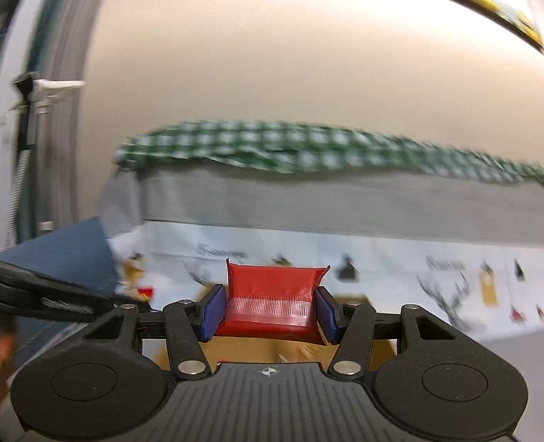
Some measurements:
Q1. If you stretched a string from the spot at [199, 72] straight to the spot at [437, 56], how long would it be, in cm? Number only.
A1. 88

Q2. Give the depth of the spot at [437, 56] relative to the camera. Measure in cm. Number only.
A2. 70

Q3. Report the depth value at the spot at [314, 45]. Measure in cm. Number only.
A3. 75

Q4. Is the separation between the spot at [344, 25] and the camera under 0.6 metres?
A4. no

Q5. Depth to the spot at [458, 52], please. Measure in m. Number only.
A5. 0.69

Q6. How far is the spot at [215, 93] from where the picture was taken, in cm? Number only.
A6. 81

